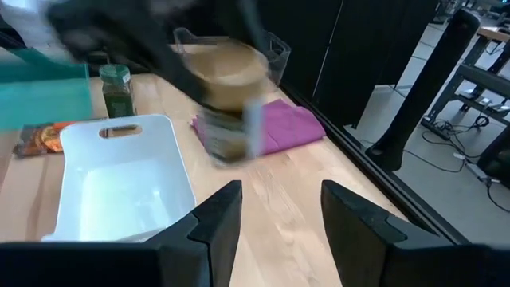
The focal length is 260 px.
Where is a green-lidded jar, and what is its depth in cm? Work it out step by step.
Pixel: (114, 72)
Endpoints: (103, 92), (131, 88)
Size in the image = √((131 - 103)² + (92 - 88)²) = 28 px
Physical size ≈ 4.4 cm
Depth = focal length · physical size / size in the image = 260 · 4.4 / 28 = 40.9 cm
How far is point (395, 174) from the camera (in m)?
1.809
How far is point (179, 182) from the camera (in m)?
0.369
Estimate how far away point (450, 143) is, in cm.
221.3
